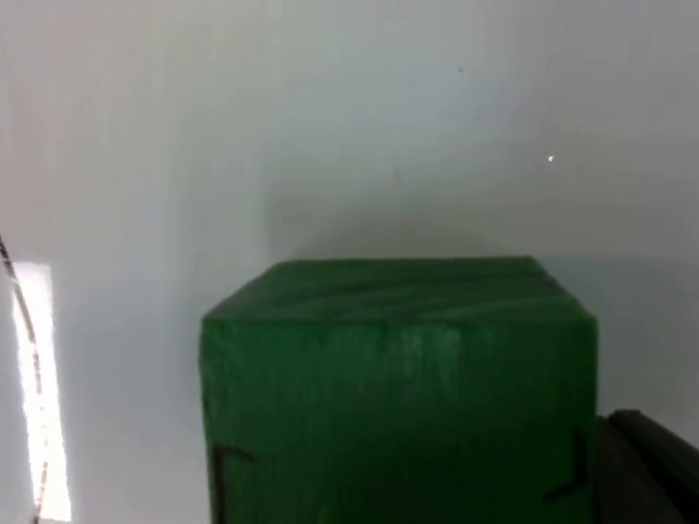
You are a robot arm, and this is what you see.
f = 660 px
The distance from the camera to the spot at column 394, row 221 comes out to 0.13 m.
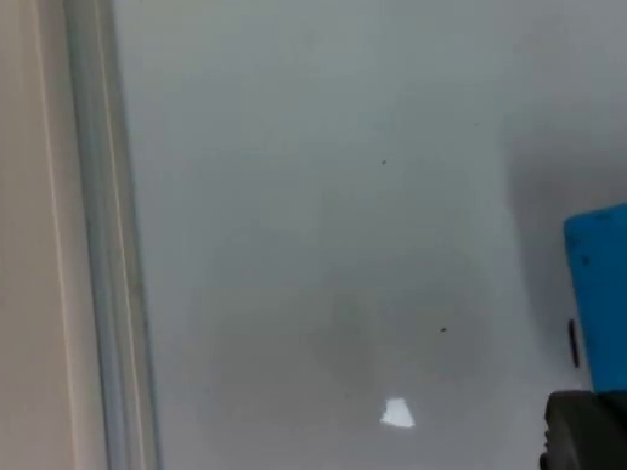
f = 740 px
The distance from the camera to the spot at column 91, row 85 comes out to 0.18 m.
